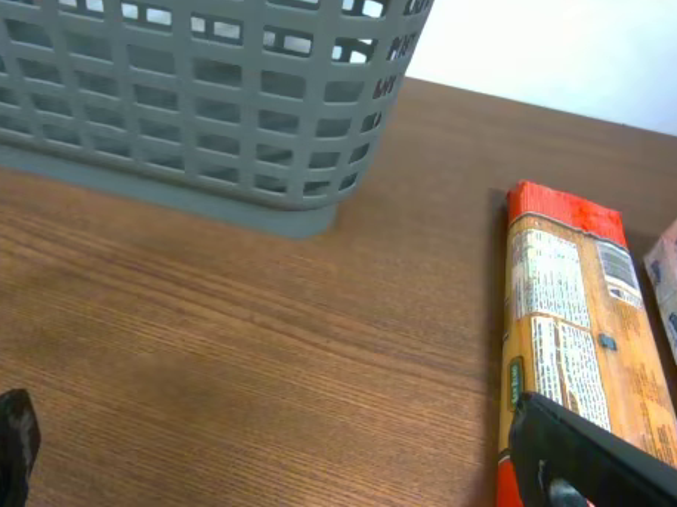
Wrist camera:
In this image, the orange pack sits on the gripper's right.
